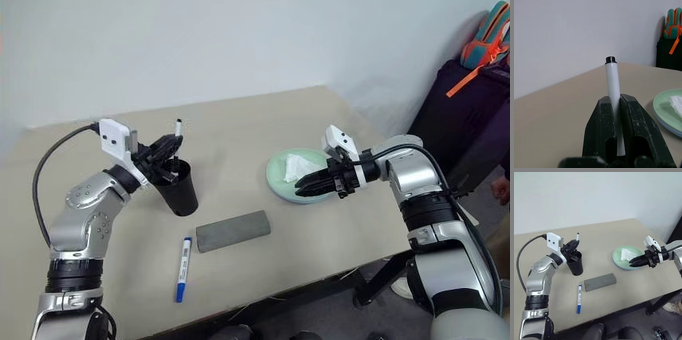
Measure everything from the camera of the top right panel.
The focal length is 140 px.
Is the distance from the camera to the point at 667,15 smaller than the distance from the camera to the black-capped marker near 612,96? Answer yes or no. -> No.
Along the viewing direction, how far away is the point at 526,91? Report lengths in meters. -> 0.512 m.
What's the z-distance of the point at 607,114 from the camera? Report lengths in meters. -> 0.070 m.
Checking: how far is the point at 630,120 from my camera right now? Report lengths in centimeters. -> 6.7 cm.
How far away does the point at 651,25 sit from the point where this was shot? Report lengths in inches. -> 38.3 in.
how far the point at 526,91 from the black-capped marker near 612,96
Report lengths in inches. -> 19.9 in.
